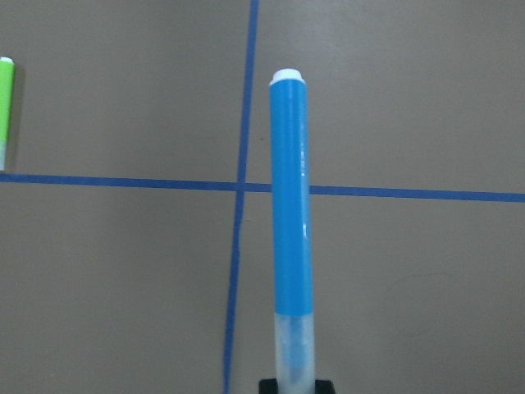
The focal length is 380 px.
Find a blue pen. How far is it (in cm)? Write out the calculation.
Pixel: (289, 103)
Edges: (273, 232), (309, 231)
Apparent span = √((309 - 273)² + (232 - 231)²) = 36 px
True span ≈ 1.4 cm
Depth = focal length × true span / apparent span = 380 × 1.4 / 36 = 14.8 cm
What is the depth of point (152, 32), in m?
0.447
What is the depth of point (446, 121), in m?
0.436
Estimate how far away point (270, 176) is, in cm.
44.0
